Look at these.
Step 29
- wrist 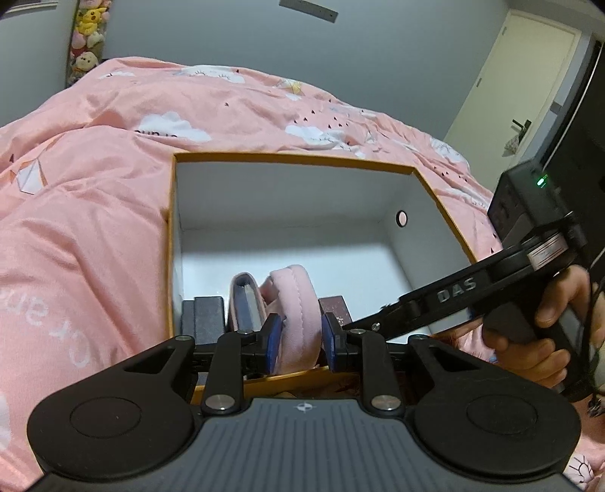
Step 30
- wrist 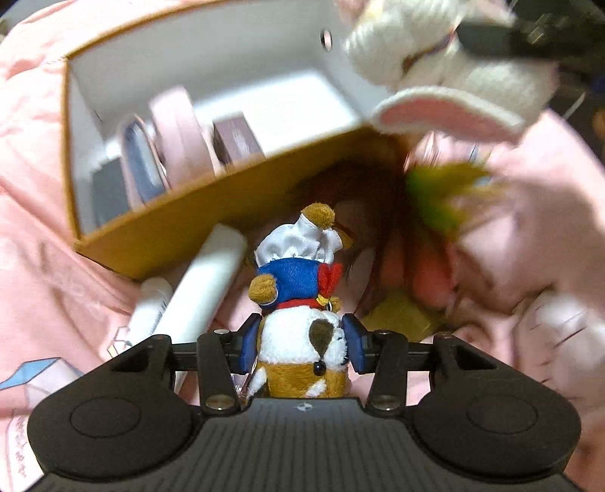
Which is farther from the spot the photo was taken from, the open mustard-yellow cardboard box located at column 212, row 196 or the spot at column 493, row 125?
open mustard-yellow cardboard box located at column 212, row 196

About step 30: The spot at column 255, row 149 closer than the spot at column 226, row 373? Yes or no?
No

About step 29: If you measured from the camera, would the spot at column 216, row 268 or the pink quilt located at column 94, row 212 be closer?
pink quilt located at column 94, row 212

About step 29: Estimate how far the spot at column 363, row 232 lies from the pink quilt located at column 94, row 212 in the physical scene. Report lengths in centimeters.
34.3

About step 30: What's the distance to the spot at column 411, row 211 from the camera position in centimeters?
20.1

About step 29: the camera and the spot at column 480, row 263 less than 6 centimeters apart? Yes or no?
No

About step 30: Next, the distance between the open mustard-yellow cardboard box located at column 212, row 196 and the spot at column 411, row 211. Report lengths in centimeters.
14.2

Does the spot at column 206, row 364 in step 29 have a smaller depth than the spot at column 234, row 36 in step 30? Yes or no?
Yes

